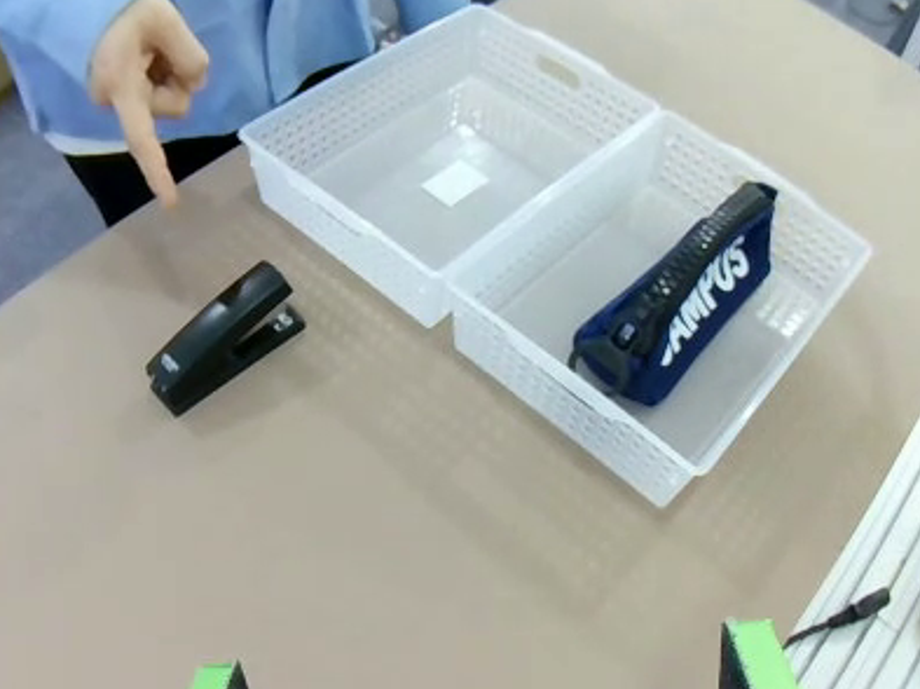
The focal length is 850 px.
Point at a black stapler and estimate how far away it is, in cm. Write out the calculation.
Location: (249, 317)
Opposite edges: (158, 394), (290, 289)
Size in the image = √((290 − 158)² + (394 − 289)²) = 169 px
Real size ≈ 11.5 cm
Depth = focal length × real size / size in the image = 850 × 11.5 / 169 = 57.8 cm
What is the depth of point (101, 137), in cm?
72.1
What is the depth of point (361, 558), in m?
0.534
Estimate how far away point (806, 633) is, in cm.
65.2
